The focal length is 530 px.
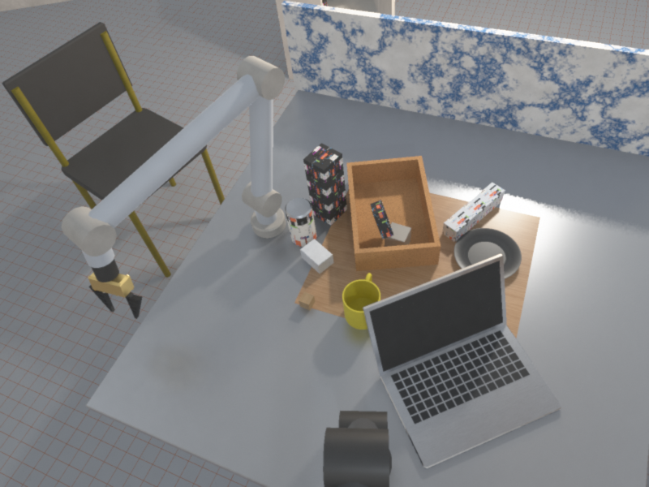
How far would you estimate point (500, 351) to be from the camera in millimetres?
1136

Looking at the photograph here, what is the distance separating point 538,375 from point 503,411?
0.11m

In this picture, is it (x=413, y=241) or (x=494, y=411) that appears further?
(x=413, y=241)

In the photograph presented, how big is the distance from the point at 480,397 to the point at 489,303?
19.4 cm

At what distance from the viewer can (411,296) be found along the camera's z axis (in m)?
1.05

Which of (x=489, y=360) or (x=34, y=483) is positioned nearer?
(x=489, y=360)

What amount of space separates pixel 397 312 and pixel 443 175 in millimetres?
553

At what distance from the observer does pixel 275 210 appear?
1.34m

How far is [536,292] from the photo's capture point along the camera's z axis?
48.32 inches

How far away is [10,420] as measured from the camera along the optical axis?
6.453 feet

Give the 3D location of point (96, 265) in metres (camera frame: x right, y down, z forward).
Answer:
(-0.441, 0.042, 1.034)

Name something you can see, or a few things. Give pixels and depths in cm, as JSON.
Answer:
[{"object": "block", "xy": [398, 236], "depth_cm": 128.7}, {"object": "can", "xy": [300, 221], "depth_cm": 128.1}, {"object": "box", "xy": [381, 219], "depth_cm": 125.9}]

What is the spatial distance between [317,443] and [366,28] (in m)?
1.09

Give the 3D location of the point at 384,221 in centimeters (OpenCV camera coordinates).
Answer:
(14.3, -5.1, 126.2)

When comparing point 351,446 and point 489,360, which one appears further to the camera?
point 489,360

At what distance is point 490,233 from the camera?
4.341 feet

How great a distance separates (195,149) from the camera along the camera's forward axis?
1.06 metres

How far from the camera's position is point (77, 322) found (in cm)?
219.4
